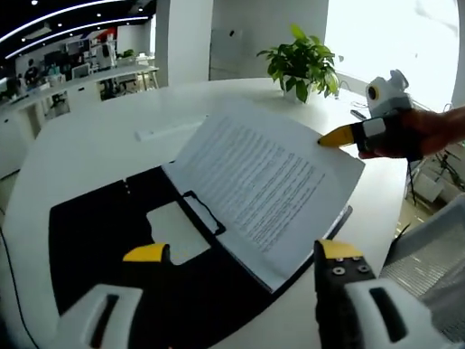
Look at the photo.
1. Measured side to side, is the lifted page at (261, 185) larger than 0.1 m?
yes
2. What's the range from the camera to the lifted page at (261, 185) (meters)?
approx. 0.261 m
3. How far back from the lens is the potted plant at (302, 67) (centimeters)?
approx. 73.8 cm
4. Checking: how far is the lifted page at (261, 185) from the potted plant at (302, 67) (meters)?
approx. 0.686 m
